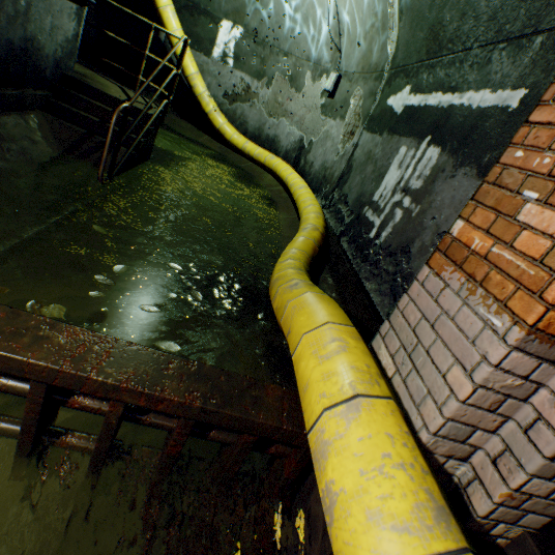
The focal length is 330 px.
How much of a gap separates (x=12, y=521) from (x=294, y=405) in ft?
4.17

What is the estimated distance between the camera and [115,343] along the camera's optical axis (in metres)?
1.54

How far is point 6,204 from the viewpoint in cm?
310

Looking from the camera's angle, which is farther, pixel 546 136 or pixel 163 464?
pixel 163 464

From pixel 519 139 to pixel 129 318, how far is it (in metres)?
2.81

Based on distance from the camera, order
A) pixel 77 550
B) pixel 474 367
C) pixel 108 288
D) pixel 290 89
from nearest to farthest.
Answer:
pixel 474 367, pixel 77 550, pixel 108 288, pixel 290 89

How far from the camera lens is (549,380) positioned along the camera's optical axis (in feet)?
3.94

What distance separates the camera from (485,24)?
2.85 m

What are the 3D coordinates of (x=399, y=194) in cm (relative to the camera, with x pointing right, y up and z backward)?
(139, 95, -364)

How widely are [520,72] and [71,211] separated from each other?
13.9ft

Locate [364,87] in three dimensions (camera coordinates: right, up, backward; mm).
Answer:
(1683, 3650, -6075)

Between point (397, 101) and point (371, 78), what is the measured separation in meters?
1.75

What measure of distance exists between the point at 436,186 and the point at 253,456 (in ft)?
8.85

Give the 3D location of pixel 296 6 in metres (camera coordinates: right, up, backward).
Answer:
(0.46, 6.34, -7.40)

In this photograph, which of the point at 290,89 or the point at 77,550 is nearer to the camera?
the point at 77,550

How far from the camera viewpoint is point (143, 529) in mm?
1673

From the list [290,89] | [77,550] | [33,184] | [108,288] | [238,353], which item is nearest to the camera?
[77,550]

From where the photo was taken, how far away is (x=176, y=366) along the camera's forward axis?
1578 mm

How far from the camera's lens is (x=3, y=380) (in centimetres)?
148

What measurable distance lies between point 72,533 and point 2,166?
11.5 ft

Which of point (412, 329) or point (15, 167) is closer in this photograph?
point (412, 329)

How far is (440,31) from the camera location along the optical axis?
3609 mm

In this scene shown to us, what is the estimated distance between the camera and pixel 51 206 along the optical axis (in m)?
3.41
